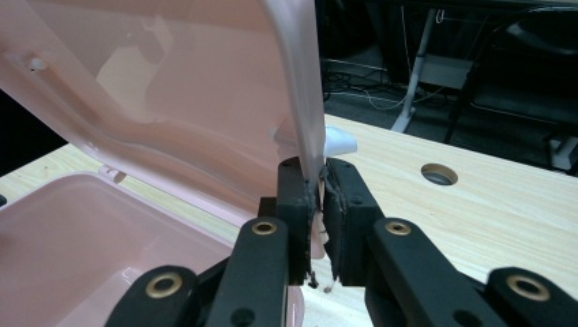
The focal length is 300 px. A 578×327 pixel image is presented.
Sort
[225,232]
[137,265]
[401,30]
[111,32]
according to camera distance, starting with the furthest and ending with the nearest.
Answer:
[401,30] → [225,232] → [137,265] → [111,32]

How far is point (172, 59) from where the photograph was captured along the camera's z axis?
14.7 centimetres

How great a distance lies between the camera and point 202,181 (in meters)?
0.189

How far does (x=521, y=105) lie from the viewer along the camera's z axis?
3.359 ft

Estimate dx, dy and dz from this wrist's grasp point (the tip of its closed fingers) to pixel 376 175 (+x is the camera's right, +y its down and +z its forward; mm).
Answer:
(117, 11, 309)

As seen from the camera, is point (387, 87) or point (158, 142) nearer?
point (158, 142)

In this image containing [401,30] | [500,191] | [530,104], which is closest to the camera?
[500,191]

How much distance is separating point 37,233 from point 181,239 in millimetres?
114

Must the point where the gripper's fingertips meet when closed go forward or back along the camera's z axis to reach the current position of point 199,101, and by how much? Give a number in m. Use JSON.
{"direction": "forward", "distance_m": 0.050}

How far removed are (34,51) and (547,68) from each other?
1281 millimetres

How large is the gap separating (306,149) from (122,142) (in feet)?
0.564

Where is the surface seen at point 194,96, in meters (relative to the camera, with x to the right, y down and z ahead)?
(-0.051, -0.037, 0.161)

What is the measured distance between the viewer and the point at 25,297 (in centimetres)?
22.6

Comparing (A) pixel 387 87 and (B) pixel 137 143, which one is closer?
(B) pixel 137 143

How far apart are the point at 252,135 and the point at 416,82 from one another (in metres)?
1.616

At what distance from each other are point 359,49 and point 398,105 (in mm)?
540

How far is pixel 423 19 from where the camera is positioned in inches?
59.52

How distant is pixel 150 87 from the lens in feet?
0.566

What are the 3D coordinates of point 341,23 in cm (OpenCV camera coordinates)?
(36.7, -96.3, 204.2)

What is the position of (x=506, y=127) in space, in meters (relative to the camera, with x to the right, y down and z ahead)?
(1.239, -0.203, 1.672)

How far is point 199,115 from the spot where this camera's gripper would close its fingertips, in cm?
8.8

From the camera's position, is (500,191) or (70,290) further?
(500,191)

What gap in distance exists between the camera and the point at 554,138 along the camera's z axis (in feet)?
4.910

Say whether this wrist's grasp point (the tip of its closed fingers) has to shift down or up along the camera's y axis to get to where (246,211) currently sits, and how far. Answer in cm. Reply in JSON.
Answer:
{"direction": "down", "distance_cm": 2.4}

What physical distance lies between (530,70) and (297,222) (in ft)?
4.102

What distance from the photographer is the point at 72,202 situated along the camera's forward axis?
0.765 ft

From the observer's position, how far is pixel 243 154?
0.552ft
